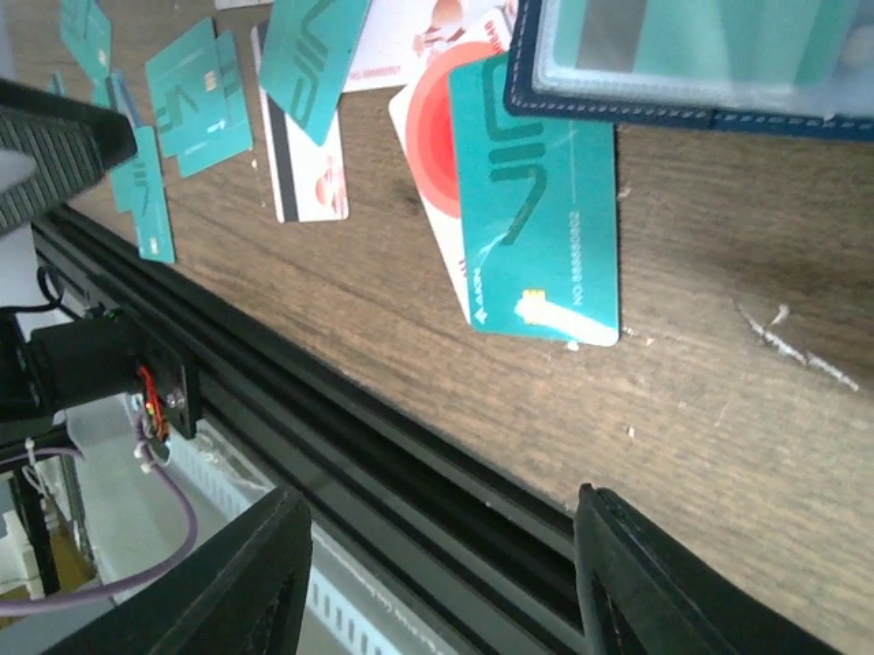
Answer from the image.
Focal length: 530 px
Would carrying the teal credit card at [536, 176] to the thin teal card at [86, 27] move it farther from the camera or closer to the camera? farther
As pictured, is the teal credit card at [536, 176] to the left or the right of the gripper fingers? right
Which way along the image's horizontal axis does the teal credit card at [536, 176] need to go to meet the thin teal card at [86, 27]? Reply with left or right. left
